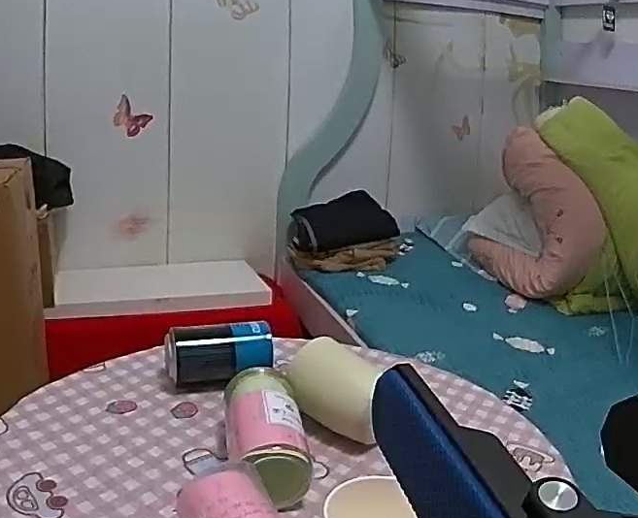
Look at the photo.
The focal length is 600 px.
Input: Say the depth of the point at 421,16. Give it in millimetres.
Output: about 1985 mm
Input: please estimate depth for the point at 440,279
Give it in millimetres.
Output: about 1801 mm
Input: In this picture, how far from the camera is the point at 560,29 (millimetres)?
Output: about 2165 mm
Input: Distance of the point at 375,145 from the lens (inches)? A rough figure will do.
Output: about 81 in
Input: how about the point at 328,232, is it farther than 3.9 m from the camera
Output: no
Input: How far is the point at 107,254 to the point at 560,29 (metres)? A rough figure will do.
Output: about 1.94 m
